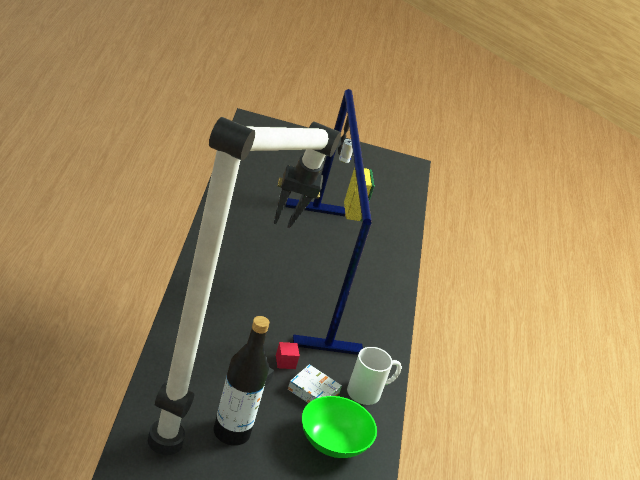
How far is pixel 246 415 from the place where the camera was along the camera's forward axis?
228.4 centimetres

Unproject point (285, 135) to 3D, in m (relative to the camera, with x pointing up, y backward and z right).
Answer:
(0.183, -2.048, -0.060)

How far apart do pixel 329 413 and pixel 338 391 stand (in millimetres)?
79

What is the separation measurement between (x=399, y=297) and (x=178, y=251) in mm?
1580

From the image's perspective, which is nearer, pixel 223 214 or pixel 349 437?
pixel 223 214

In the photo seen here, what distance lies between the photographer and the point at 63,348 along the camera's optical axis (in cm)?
372.2

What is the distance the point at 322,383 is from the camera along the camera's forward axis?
8.173 ft

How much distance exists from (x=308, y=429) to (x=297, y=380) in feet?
0.427

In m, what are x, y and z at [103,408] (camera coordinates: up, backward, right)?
(-0.513, -3.560, -0.659)

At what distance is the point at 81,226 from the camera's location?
4227mm

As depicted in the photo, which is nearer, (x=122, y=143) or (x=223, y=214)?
(x=223, y=214)

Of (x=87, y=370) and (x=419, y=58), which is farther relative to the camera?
(x=419, y=58)

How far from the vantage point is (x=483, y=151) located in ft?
17.451

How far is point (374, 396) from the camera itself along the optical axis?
2.501 meters

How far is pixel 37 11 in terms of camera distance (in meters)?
5.390

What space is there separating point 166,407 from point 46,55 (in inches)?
127.44

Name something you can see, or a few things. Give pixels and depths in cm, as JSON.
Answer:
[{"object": "sponge", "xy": [354, 195], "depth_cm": 259.0}, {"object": "bowl", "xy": [338, 426], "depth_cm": 243.3}]

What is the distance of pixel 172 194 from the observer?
4.509m
